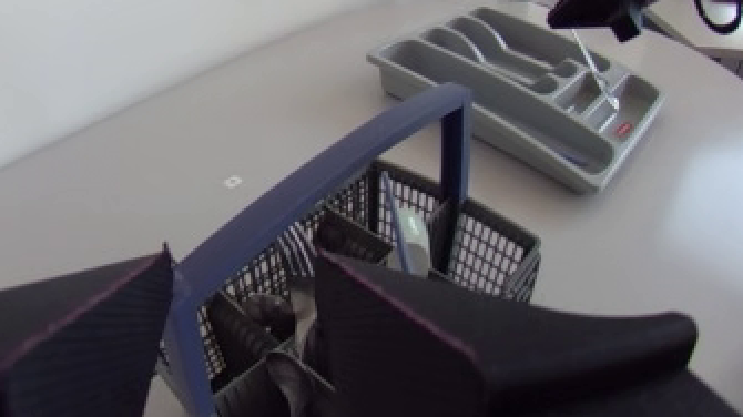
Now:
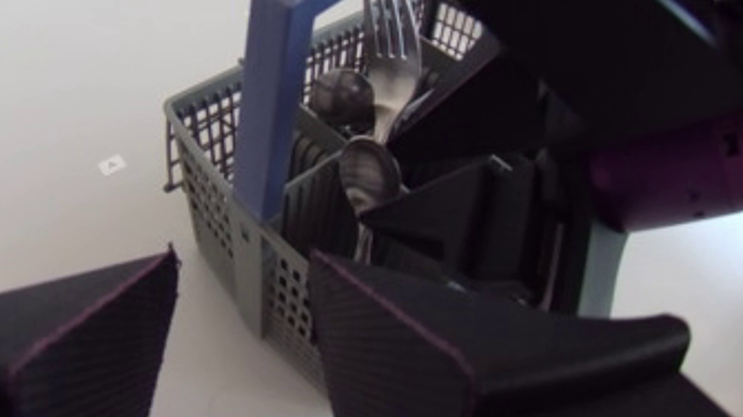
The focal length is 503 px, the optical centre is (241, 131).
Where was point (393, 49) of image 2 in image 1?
[306, 270]
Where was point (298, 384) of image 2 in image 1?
out of view
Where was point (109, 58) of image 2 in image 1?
[108, 237]
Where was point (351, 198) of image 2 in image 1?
[282, 392]
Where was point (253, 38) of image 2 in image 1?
[162, 318]
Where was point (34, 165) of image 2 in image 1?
hidden
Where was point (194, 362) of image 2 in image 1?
out of view
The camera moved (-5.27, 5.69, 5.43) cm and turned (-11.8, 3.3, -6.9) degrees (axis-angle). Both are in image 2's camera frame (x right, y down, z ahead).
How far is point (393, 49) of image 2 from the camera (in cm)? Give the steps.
In image 1: (306, 270)
Lens distortion: small
With the camera's turn undone = (306, 270) rotated by (11.8, -3.3, 6.9) degrees = (265, 168)
Shift in x = 265 - 393 = -128 px
Pixels from centre = 265 - 241 = 24 px
Depth = (focal length * move right - pixels from centre * move ahead) / shift = (503 * (-5.27) - 24 * 5.43) / (-128) = (-2650.81 - 130.32) / (-128) = -2781.13 / (-128) = 21.7 cm
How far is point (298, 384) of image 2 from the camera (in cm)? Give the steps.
In image 1: out of view, so can't triangulate
Depth by eye ≈ 24.7 cm
